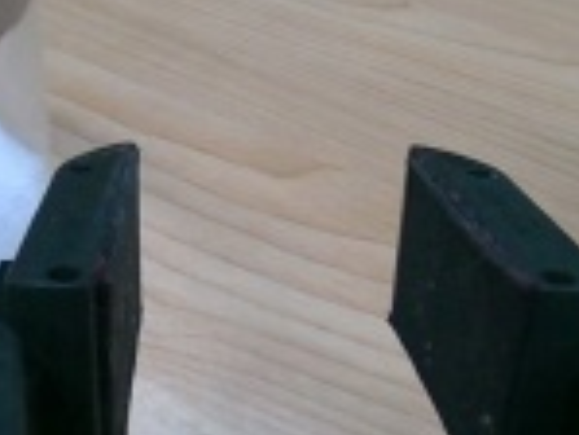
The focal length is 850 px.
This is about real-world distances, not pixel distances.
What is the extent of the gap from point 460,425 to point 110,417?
0.037 m

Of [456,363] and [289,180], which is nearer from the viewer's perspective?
[456,363]

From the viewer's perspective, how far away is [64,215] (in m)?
0.085

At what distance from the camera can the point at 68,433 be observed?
0.076 meters

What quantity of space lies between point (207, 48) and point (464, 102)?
0.081 meters

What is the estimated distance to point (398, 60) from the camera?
0.896 feet

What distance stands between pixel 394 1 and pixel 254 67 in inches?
2.68

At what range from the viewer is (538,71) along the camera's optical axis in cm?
27.6

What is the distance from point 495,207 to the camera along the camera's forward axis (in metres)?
0.093

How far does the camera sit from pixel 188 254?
0.202 meters

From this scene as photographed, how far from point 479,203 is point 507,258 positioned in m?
0.012

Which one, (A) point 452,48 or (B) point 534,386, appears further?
(A) point 452,48

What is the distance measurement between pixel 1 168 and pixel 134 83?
11.2cm

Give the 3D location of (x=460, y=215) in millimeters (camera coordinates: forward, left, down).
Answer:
(92, -18, 0)

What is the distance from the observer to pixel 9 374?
6.6 centimetres

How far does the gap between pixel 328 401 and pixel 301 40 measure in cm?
13.8

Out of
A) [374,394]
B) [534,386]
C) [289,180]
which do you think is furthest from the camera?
[289,180]

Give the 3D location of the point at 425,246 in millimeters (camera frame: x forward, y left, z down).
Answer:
(102, -16, 3)

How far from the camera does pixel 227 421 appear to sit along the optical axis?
0.171m

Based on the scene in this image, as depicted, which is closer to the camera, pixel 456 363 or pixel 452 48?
pixel 456 363

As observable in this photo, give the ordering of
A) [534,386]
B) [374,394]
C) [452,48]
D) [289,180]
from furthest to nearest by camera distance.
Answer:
[452,48] > [289,180] > [374,394] > [534,386]

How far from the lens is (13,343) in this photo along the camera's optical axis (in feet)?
0.228

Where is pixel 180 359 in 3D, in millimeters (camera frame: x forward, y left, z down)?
(180, 24, 30)
